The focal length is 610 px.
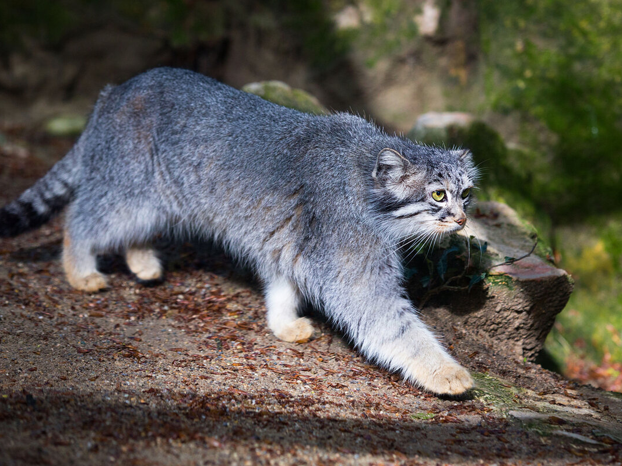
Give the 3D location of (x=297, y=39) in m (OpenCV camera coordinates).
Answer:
(-0.22, -3.09, 9.76)

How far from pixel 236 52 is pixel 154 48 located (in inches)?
52.8

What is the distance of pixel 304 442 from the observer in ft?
10.3

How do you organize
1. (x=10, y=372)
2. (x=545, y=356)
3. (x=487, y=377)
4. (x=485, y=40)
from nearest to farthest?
(x=10, y=372), (x=487, y=377), (x=545, y=356), (x=485, y=40)

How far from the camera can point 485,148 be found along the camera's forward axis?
642 cm

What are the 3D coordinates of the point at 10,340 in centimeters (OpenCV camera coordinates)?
(-201, 72, 410)

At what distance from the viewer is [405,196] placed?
4097mm

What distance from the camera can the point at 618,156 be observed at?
6851 millimetres

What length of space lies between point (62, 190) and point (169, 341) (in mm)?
2029

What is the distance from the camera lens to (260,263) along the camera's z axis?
4.76 m

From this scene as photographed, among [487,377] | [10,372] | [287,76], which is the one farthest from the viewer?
[287,76]

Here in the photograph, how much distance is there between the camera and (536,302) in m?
4.76

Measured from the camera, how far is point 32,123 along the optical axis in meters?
10.2

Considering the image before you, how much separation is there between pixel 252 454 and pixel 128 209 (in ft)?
9.14

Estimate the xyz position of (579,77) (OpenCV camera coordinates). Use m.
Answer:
(3.16, -1.83, 7.12)

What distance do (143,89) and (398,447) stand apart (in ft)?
11.7

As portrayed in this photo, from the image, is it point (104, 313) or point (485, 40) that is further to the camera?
point (485, 40)

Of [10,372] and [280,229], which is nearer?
[10,372]

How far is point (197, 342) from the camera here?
4.47 m

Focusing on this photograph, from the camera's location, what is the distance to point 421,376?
155 inches

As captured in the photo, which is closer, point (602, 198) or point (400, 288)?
point (400, 288)

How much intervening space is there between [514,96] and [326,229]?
4.38 meters

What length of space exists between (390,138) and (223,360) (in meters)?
2.00
